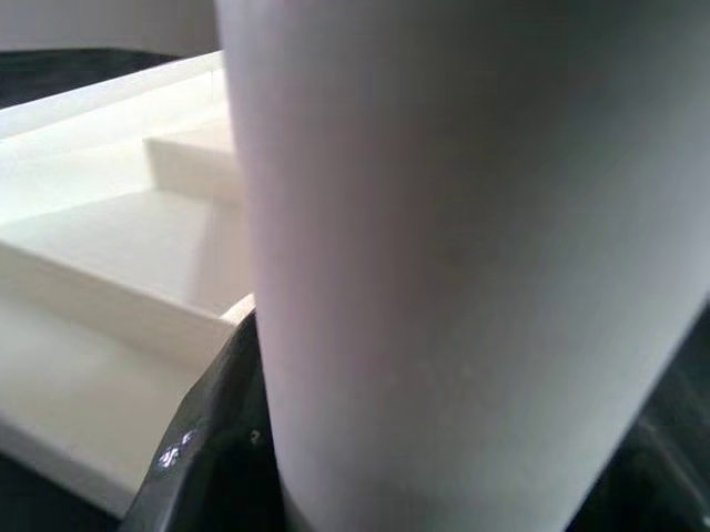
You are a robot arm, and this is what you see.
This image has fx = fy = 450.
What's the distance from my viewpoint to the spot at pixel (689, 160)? 0.047 meters.
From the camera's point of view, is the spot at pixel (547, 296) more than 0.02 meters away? Yes.
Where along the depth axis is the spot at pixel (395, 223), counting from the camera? 0.049 meters.
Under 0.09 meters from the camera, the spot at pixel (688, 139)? Yes.
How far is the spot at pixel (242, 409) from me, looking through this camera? 0.060 meters.
